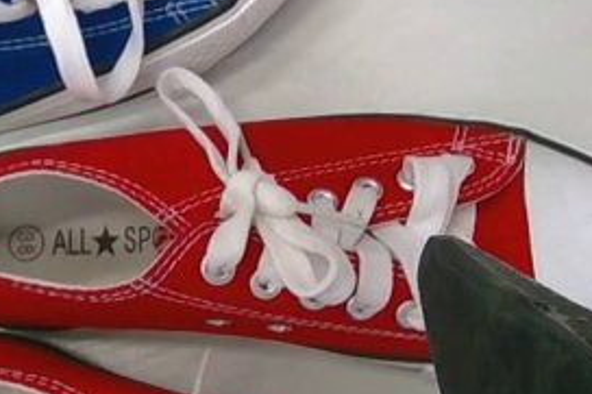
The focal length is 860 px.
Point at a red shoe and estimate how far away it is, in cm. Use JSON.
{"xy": [220, 227], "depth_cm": 24.2}
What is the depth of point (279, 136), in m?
0.287
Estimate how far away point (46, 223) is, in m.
0.304
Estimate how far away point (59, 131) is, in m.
0.332
